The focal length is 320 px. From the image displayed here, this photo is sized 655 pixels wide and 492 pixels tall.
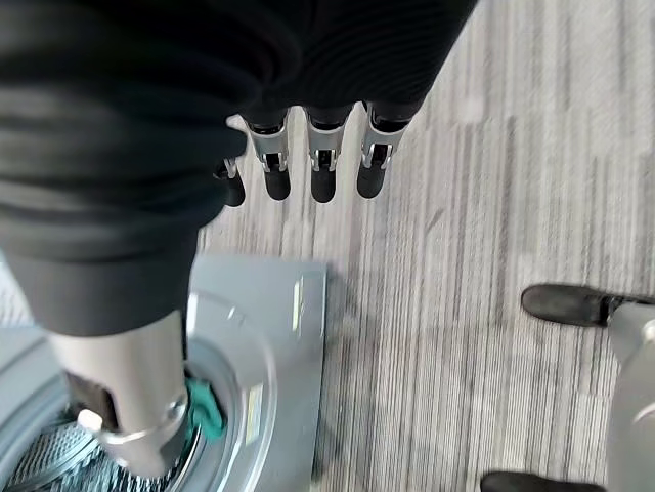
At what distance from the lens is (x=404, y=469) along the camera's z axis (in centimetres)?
61.9

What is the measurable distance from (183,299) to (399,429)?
670 mm

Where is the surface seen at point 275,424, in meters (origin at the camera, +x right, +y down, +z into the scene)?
(-0.059, 0.274, 0.542)

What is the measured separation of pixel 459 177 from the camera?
58.1 centimetres

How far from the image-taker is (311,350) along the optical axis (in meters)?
0.61

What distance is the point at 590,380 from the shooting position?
49.4cm

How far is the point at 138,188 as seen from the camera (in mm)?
47

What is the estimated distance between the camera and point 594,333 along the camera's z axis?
19.40 inches

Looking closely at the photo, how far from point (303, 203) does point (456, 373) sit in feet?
1.50

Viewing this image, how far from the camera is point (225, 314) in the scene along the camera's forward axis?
0.43 metres

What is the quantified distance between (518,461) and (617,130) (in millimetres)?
546

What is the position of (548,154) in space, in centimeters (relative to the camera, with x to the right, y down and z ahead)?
(38.3, -17.2, 52.4)

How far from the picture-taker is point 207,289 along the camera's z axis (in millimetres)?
402

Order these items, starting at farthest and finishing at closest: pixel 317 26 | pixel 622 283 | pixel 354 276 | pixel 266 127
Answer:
pixel 354 276, pixel 622 283, pixel 266 127, pixel 317 26

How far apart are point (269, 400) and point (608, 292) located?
0.55m

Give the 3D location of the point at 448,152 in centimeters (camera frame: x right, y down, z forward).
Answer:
(25.0, -19.7, 59.0)

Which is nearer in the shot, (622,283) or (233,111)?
(233,111)

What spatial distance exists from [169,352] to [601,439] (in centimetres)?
67.8

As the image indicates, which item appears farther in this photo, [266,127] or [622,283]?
[622,283]

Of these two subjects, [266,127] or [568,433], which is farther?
[568,433]

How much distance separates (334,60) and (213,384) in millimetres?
471

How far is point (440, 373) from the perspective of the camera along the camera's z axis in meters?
0.59

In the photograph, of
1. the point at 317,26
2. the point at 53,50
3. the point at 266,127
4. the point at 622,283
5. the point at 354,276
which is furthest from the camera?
the point at 354,276
